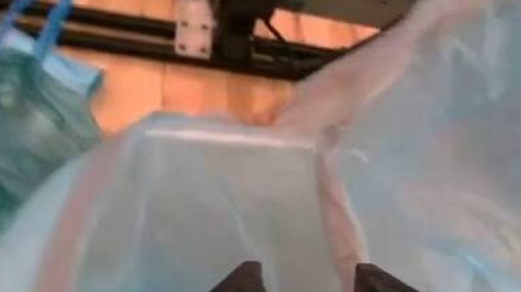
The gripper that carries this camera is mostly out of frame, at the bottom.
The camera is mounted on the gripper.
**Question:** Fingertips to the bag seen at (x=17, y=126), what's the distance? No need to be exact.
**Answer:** My estimate: 0.30 m.

